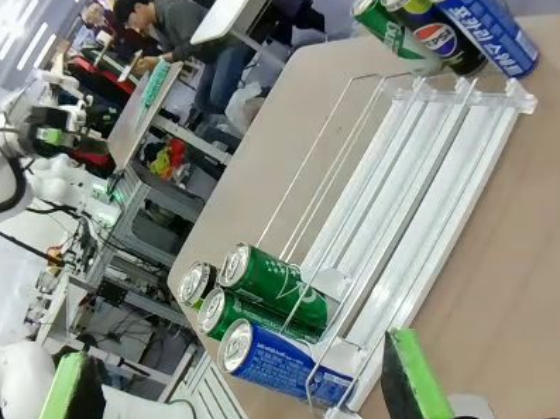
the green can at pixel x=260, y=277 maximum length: 128mm
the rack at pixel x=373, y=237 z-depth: 577mm
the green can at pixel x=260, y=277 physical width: 51mm
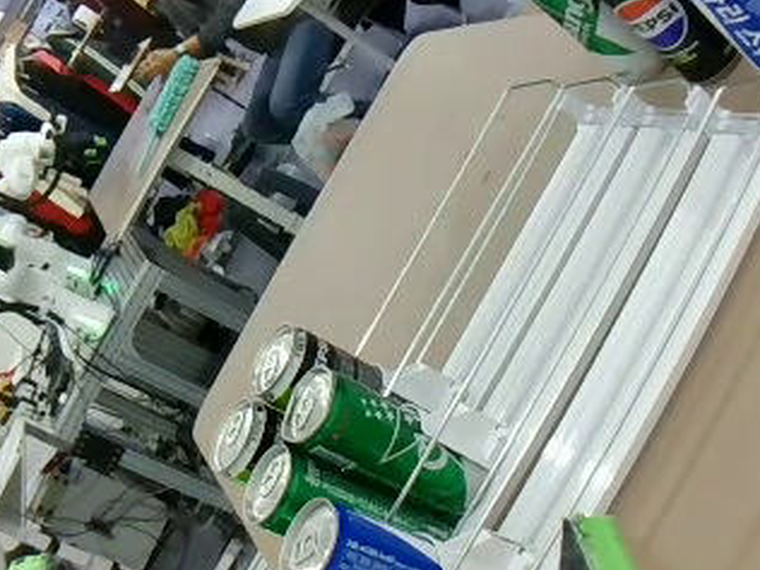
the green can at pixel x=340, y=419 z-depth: 501mm
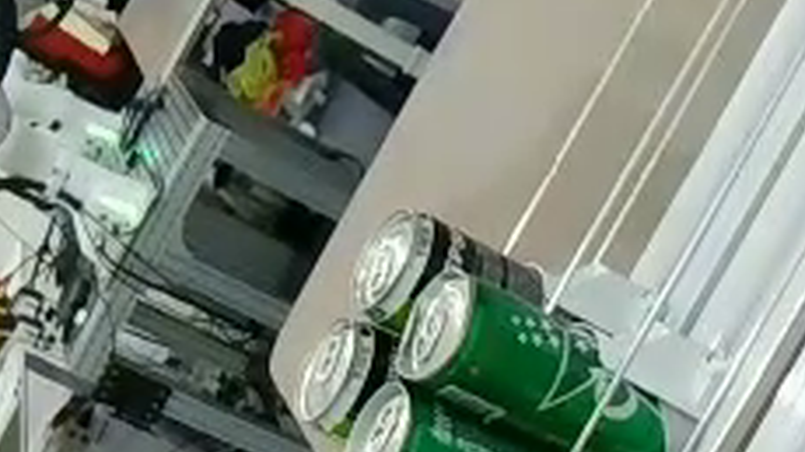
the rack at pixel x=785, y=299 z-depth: 558mm
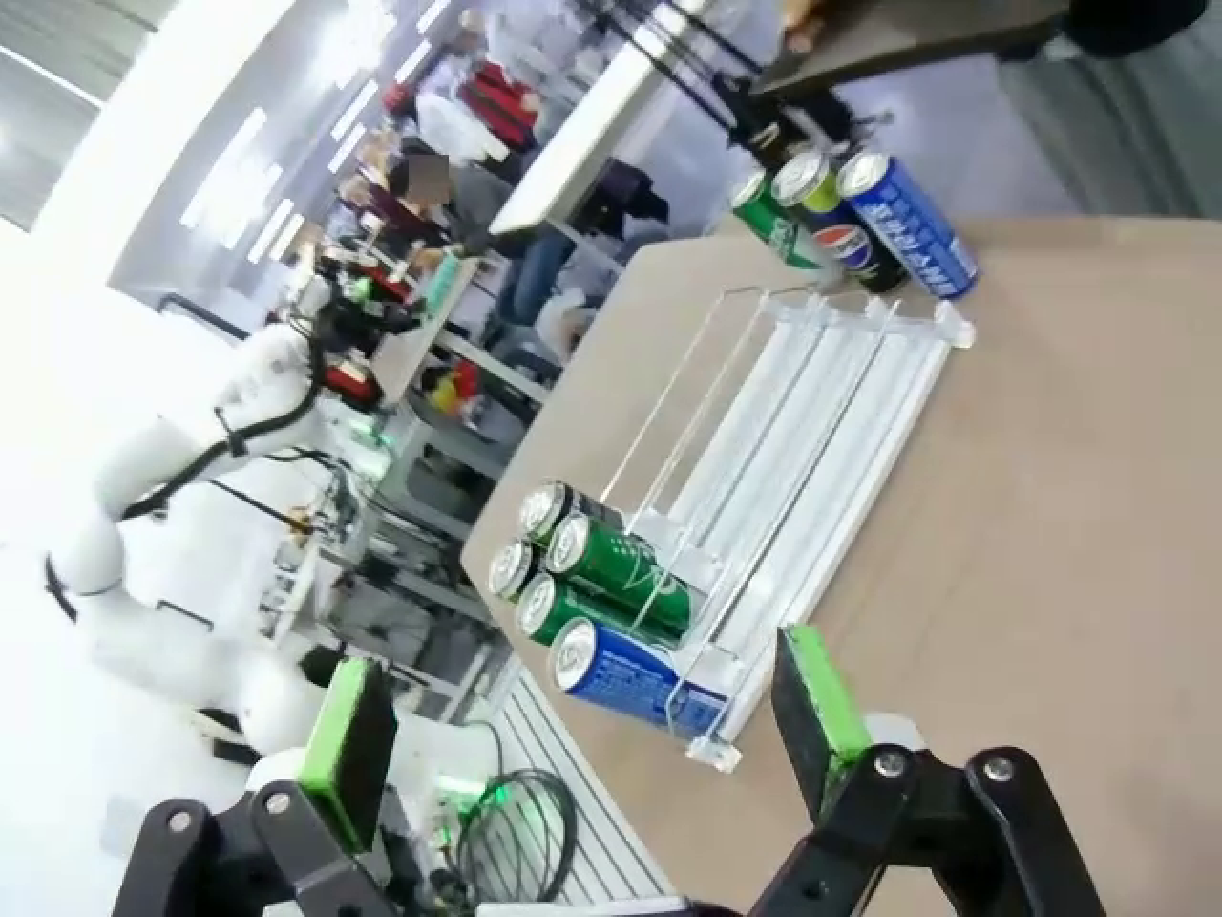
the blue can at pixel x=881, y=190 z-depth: 440mm
